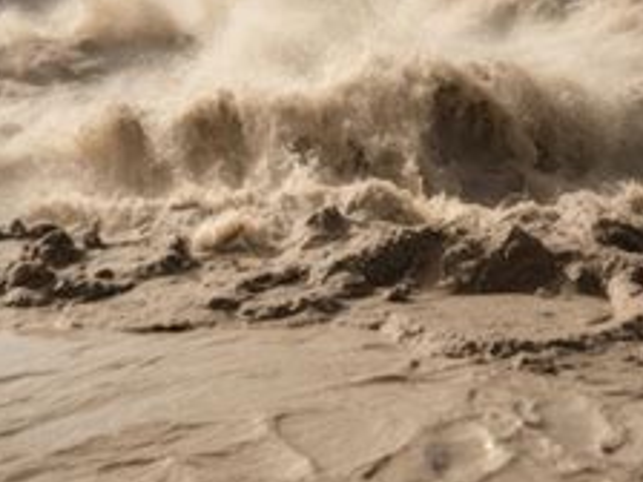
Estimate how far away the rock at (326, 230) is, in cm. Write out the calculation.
Edges: (302, 227), (350, 227)
Physical span ≈ 26.3 cm
Span in pixels = 350 − 302 = 48 px
Focal length ≈ 1250 px
Distance = focal length × physical span ÷ span in pixels = 1250 × 26.3 ÷ 48 = 684.9 cm
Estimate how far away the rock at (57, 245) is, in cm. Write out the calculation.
Edges: (24, 249), (82, 250)
Physical span ≈ 30.7 cm
Span in pixels = √((82 − 24)² + (250 − 249)²) = 58 px
Distance = focal length × physical span ÷ span in pixels = 1250 × 30.7 ÷ 58 = 661.6 cm
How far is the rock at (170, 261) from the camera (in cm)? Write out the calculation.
Edges: (135, 276), (191, 251)
Physical span ≈ 31.7 cm
Span in pixels = √((191 − 135)² + (276 − 251)²) = 61 px
Distance = focal length × physical span ÷ span in pixels = 1250 × 31.7 ÷ 61 = 649.6 cm
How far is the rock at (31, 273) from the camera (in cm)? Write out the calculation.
Edges: (6, 276), (56, 276)
Physical span ≈ 25.4 cm
Span in pixels = 56 − 6 = 50 px
Distance = focal length × physical span ÷ span in pixels = 1250 × 25.4 ÷ 50 = 635.0 cm
